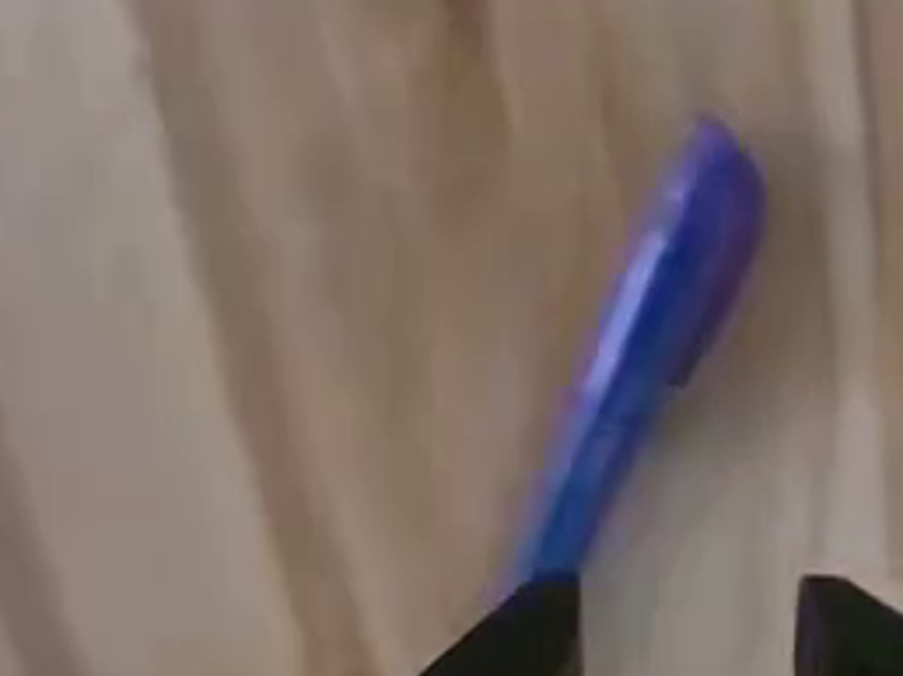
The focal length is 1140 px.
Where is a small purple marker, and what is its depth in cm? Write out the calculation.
Position in the image: (645, 341)
Edge pixels: (594, 345), (680, 384)
Span in pixels = √((680 − 594)² + (384 − 345)²) = 94 px
Real span ≈ 1.3 cm
Depth = focal length × real span ÷ span in pixels = 1140 × 1.3 ÷ 94 = 15.8 cm
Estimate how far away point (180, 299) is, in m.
0.152
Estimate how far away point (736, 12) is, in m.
0.142
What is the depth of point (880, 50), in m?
0.144
